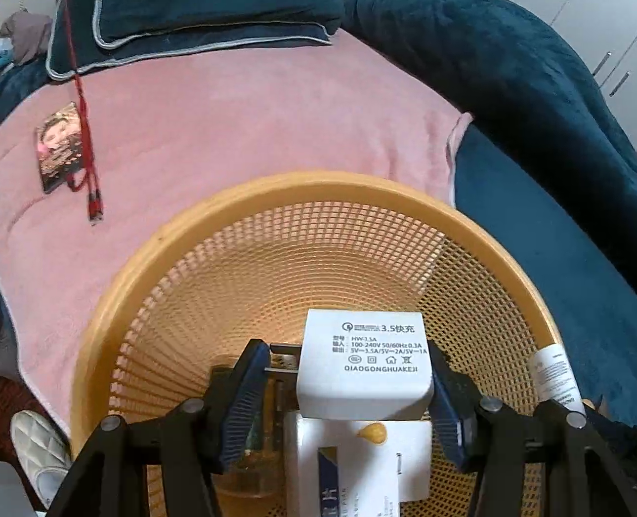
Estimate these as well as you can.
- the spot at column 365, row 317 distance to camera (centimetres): 11.1
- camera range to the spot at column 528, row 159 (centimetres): 52.6
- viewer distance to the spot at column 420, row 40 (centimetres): 54.6
